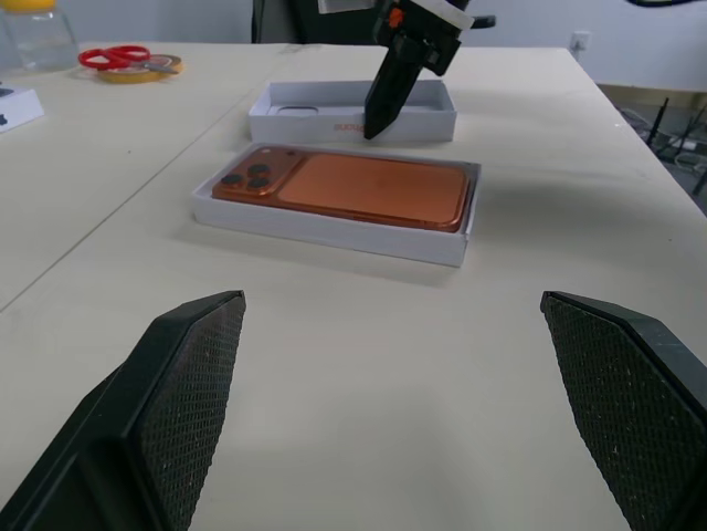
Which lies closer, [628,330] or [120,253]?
[628,330]

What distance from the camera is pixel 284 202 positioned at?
0.262 meters

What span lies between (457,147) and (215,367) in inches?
12.64

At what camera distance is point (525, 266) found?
0.236 metres

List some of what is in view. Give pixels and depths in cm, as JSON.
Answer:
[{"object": "white box", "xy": [331, 227], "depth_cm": 25.1}]

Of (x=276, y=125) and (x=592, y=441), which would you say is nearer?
(x=592, y=441)

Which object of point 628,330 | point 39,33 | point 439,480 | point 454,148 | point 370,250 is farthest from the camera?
point 39,33

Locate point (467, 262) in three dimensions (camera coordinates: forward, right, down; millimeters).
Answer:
(240, 62, -2)

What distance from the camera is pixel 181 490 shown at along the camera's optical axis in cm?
6.7

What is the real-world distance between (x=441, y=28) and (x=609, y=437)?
12.14 inches

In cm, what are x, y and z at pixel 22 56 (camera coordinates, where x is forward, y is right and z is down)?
(57.4, -44.1, -27.9)

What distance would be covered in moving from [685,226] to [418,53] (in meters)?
0.212

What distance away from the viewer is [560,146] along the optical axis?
362 millimetres

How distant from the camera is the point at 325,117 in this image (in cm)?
37.2

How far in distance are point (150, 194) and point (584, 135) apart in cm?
36.0

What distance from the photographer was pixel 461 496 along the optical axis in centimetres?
13.7

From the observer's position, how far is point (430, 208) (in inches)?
9.93

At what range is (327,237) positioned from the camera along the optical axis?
25.6cm
